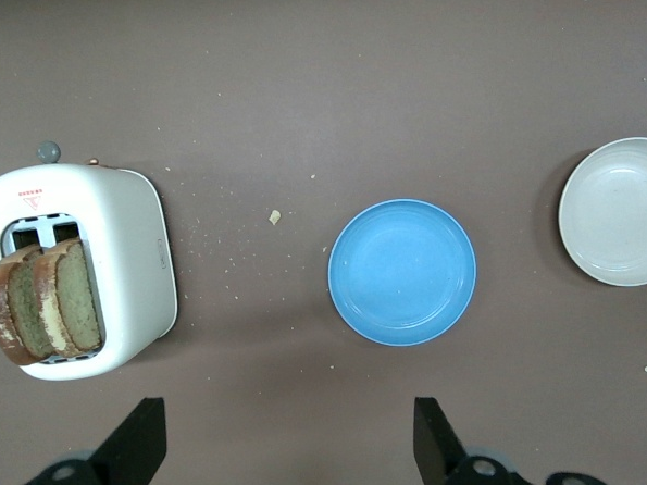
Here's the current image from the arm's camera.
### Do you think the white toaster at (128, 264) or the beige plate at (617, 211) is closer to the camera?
The white toaster, it seems.

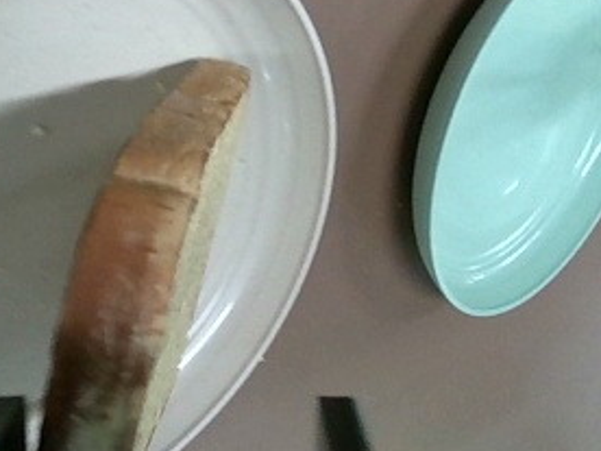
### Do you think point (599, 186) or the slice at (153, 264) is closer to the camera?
The slice at (153, 264), it seems.

